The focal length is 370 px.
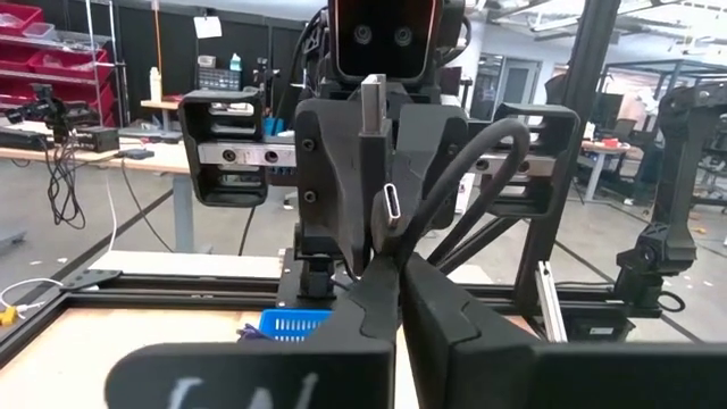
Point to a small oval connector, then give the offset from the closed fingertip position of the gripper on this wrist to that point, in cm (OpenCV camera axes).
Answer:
[390, 205], offset (-0.3, -2.0, 0.0)

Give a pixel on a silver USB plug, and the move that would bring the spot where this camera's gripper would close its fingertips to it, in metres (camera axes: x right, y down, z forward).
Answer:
(373, 97), offset (-0.008, -0.053, 0.004)

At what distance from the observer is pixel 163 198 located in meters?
3.050

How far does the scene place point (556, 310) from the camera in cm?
58.1

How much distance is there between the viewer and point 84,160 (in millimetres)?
1572

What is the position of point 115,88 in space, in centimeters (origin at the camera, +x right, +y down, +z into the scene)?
(-275.4, -131.3, 399.2)

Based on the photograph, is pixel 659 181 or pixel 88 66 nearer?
pixel 659 181

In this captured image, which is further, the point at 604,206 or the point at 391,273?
the point at 604,206

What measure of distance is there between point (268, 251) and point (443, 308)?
102.06 inches

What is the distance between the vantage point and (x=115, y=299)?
0.547m

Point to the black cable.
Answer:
[461, 168]

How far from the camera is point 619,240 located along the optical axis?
11.765 ft

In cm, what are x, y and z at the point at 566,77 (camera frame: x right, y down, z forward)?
(29.7, -19.4, 54.3)

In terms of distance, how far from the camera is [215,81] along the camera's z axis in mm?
4411

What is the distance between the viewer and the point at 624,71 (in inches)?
180.56

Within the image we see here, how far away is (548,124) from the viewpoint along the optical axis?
0.561ft

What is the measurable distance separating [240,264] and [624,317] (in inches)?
28.48

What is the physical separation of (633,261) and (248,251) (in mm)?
2275

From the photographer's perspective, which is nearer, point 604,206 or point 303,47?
point 303,47

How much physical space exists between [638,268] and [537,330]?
0.231 metres
